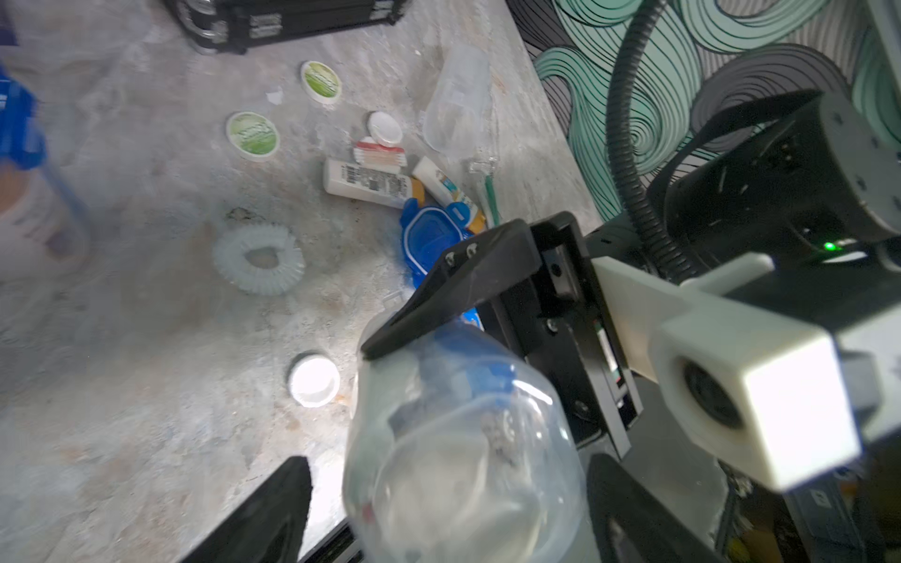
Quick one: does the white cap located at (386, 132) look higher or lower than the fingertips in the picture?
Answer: higher
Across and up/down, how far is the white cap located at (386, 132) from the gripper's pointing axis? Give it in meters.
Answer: left by 0.074 m and up by 0.072 m
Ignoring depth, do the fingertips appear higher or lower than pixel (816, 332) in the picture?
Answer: lower
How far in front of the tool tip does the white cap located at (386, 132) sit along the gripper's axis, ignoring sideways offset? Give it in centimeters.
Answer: 38.5 cm
